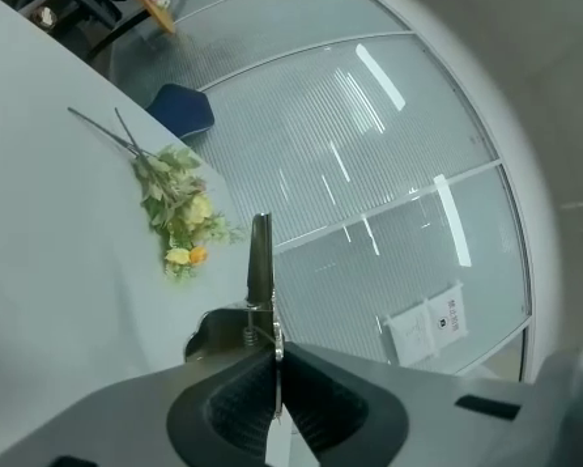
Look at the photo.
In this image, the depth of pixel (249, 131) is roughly 99.5 cm.
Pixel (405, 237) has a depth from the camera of 92.9 cm.
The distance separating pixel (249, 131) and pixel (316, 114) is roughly 37.3 cm.
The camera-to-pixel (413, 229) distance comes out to 93.0 cm.
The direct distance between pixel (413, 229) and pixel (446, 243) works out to 21.7 cm.
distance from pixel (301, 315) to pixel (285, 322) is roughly 8.6 cm
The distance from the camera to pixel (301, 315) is 92.7 cm.
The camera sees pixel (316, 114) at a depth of 98.6 cm.
